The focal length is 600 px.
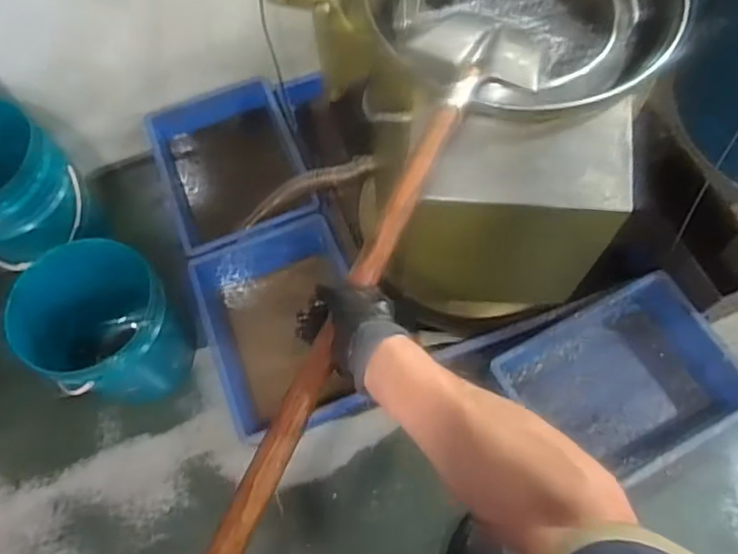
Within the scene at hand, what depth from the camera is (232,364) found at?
4.617 ft

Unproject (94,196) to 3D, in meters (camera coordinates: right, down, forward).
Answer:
(-0.815, -0.239, 1.775)

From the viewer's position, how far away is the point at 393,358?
54.8cm

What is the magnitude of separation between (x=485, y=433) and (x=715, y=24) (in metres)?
1.054

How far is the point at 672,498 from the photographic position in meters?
1.330

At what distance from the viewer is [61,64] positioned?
1.385 metres

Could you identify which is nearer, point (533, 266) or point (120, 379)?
point (533, 266)

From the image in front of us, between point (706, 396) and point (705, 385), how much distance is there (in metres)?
0.029

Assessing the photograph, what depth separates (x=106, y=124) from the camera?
1590 millimetres

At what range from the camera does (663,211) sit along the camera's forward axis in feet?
4.399

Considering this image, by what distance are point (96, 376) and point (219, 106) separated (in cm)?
81.6

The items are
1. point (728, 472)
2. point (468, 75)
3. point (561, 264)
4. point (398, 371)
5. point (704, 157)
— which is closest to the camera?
point (398, 371)

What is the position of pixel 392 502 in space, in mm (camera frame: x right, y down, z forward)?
(52, 495, 1315)

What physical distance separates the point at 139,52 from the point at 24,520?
1.120m

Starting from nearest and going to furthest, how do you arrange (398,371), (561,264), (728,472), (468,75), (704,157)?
1. (398,371)
2. (468,75)
3. (561,264)
4. (704,157)
5. (728,472)

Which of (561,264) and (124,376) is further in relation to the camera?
(124,376)

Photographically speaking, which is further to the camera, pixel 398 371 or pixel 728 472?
pixel 728 472

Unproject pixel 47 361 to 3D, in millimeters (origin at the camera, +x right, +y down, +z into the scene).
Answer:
(-704, 184, 1307)

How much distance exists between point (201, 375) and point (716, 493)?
1227mm

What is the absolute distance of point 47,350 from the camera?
1.299 metres

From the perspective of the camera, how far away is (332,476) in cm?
135.2

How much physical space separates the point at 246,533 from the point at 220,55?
125.1cm

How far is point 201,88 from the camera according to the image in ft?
5.115
